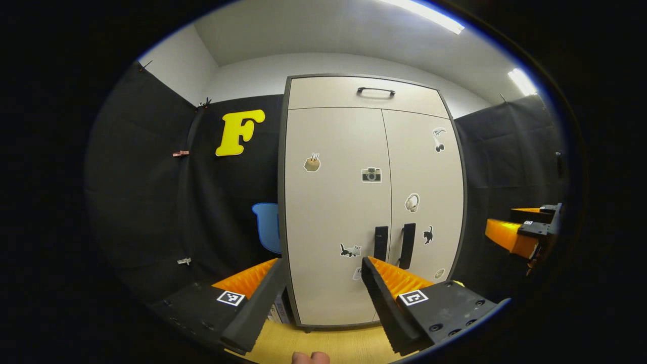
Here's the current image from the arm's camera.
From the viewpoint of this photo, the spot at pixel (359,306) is 14.6 inches away.
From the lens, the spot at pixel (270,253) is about 31.6 inches away.
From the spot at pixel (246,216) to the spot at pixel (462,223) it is 37.6 inches.
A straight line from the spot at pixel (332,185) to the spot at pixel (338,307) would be 17.0 inches long.
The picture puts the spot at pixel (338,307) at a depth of 14.6 inches.
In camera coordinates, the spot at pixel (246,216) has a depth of 31.0 inches.
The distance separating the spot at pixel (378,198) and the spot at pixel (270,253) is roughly 28.5 inches.
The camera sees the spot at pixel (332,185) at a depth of 15.3 inches.
